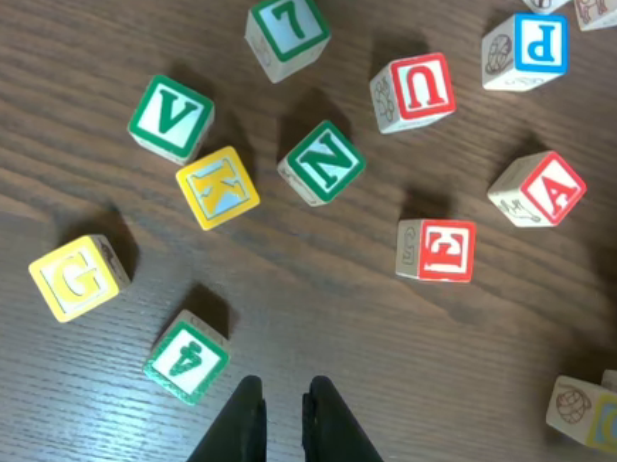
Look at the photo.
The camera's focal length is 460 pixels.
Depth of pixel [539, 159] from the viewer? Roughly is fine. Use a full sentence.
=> Measured from the camera, pixel [539, 159] is 25 centimeters away.
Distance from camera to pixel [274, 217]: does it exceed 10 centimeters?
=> Yes
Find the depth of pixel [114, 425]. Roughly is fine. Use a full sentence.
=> In camera coordinates, pixel [114, 425] has a depth of 23 centimeters.
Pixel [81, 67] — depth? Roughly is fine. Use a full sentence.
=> The scene depth at pixel [81, 67] is 23 centimeters.
